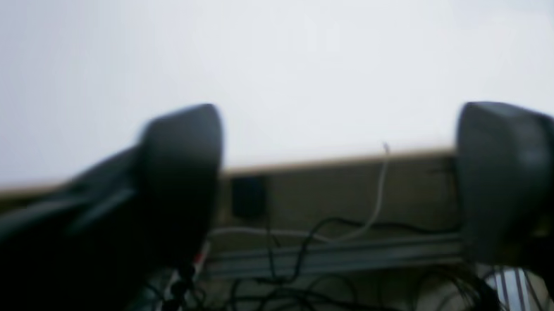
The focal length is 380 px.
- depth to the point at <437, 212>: 0.791 metres
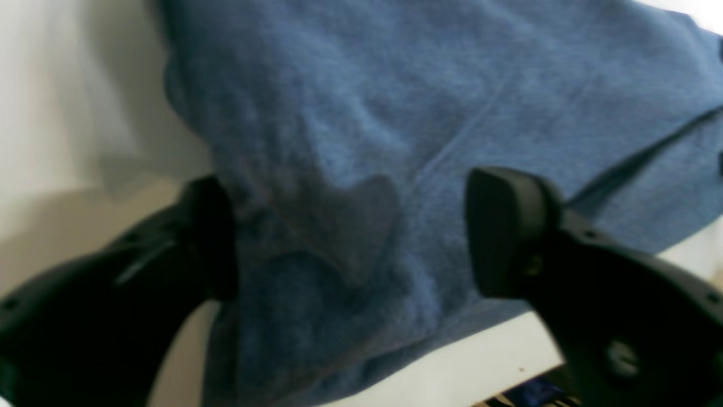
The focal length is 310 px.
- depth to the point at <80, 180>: 0.105 metres
